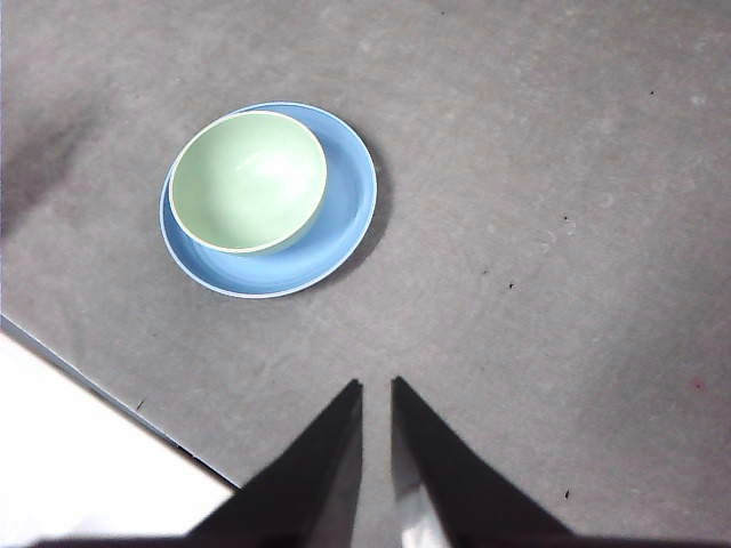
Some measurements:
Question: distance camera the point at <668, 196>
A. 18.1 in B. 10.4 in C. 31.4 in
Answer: A

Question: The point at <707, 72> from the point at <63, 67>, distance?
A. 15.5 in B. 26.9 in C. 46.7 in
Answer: B

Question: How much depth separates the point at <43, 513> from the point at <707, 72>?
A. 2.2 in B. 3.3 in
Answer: B

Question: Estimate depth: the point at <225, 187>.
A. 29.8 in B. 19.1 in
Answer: B

